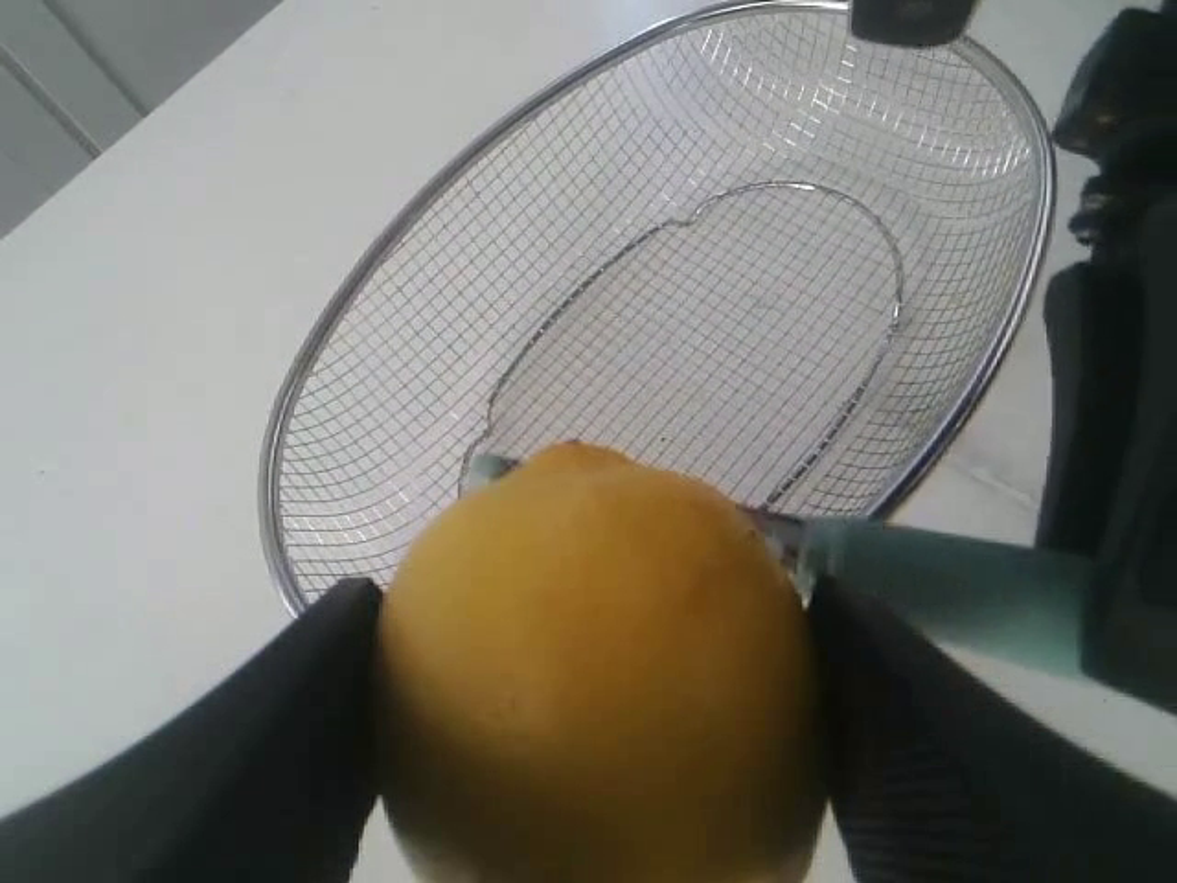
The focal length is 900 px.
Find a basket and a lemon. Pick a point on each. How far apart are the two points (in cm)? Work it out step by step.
Basket: at (366, 348), depth ≈ 34.6 cm
Lemon: at (600, 663), depth ≈ 8.9 cm
Gap in the image plane ≈ 9.7 cm
Depth gap = 34.6 − 8.9 = 25.7 cm
Distance = √(gap in the image plane² + depth gap²) = √(9.7² + 25.7²) = 27.5 cm
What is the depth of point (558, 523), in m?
0.097
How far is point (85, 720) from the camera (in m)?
0.345
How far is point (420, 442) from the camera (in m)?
0.358
